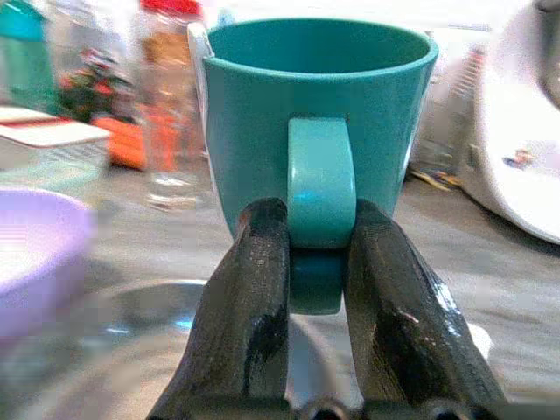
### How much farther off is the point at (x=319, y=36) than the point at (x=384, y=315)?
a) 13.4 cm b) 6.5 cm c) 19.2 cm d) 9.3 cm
d

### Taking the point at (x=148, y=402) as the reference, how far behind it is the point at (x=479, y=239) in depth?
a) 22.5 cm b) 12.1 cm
a

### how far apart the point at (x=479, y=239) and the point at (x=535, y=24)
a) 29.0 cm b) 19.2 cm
a

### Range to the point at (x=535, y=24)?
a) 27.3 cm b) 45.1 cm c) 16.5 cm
b

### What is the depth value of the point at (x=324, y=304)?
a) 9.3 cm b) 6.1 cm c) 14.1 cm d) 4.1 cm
a

